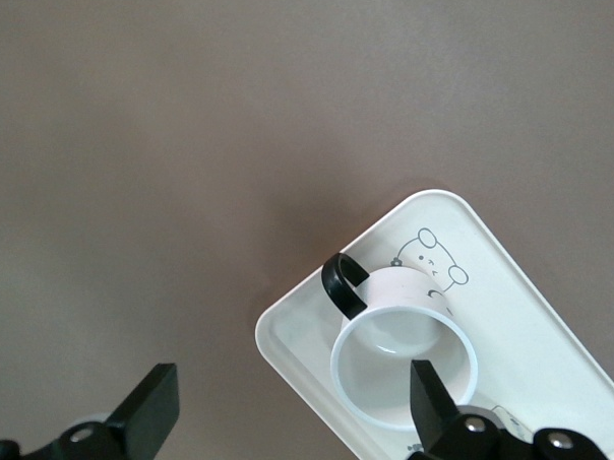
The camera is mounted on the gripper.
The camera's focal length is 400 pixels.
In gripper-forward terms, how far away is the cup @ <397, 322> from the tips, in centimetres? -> about 17.0cm
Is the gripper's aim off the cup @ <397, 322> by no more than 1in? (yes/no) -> no
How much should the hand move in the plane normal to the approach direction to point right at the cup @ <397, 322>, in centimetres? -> 7.6cm to the right, 4.0cm down
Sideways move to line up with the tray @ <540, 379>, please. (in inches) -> 7.8in to the right
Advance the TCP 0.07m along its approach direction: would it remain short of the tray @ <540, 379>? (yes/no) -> yes
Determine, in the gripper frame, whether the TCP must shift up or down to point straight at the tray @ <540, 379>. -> down
